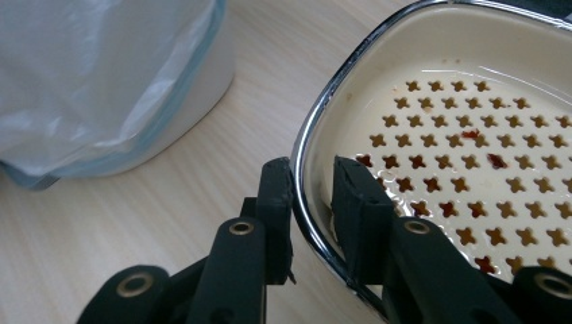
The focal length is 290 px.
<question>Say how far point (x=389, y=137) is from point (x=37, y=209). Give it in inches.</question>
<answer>Straight line: 10.4 in.</answer>
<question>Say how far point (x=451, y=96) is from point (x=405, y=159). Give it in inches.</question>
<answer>Straight line: 2.2 in.</answer>
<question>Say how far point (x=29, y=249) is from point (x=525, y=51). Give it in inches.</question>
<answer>Straight line: 14.1 in.</answer>
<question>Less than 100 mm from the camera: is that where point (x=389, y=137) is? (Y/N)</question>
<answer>N</answer>
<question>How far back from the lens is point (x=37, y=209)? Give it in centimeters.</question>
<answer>Close to 22.6 cm.</answer>
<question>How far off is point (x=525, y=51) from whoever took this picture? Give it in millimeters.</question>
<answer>Roughly 174 mm.</answer>
